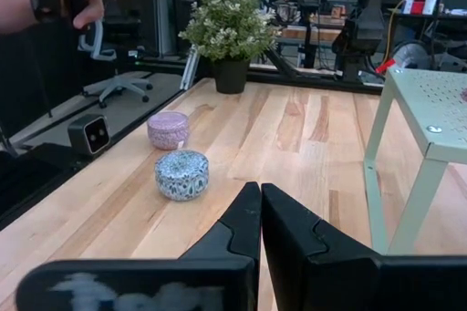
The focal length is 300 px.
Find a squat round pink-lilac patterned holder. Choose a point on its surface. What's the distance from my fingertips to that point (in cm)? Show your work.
Where the fingertips would meet: pixel (266, 201), depth ≈ 10.9 cm
Squat round pink-lilac patterned holder: pixel (169, 131), depth ≈ 42.8 cm
Forward = object depth - fingertip depth = 42.8 - 10.9 = 31.9 cm
Right of the fingertips ≈ -10.9 cm
Down from the fingertips ≈ -4.6 cm
Straight-line distance = √(forward² + right² + down²) = √(31.9² + (-10.9)² + (-4.6)²) = 34.0 cm
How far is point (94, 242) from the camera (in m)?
0.29
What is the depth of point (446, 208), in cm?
34.6
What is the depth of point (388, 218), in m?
0.33
